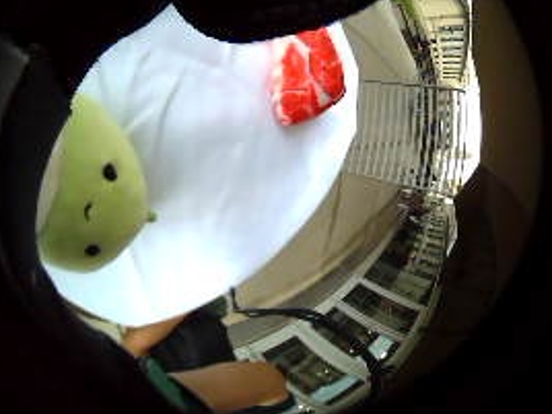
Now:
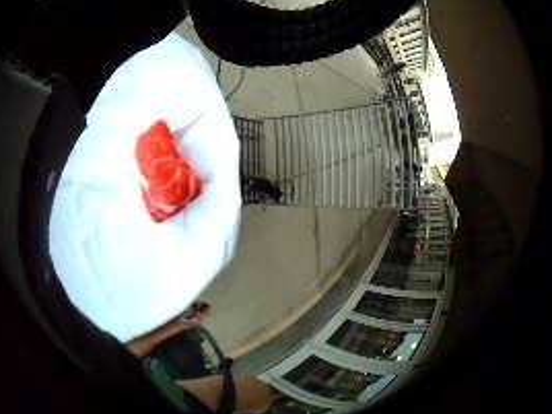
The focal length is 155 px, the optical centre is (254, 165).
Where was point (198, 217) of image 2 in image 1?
[325, 129]
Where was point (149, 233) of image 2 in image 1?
[264, 133]
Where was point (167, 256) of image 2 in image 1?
[276, 177]
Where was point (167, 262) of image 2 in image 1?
[272, 188]
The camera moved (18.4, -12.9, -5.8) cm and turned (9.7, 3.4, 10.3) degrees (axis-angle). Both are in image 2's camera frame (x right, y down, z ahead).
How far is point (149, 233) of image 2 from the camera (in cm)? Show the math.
In image 1: (264, 133)
Lens distortion: too large to triangulate
Estimated depth ≈ 23.0 cm
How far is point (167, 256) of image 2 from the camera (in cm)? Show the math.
In image 1: (276, 177)
Lens distortion: too large to triangulate
Estimated depth ≈ 24.3 cm
